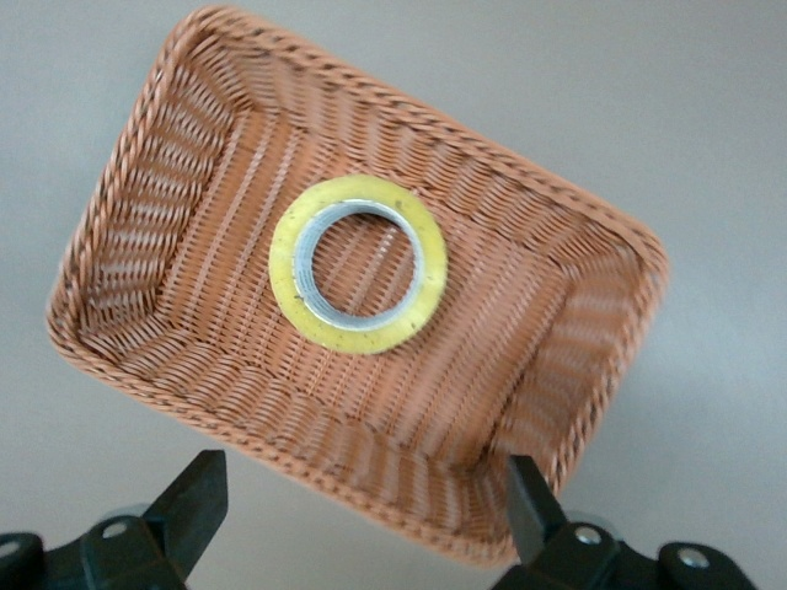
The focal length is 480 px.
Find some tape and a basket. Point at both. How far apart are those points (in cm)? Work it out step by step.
Tape: pixel (287, 264), depth ≈ 29.8 cm
Basket: pixel (137, 246), depth ≈ 32.3 cm
Gap in the image plane ≈ 11.0 cm
Depth gap = 32.3 − 29.8 = 2.5 cm
Straight-line distance = √(gap in the image plane² + depth gap²) = √(11.0² + 2.5²) = 11.3 cm
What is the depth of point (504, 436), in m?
0.350
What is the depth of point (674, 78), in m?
0.352
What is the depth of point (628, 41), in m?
0.350
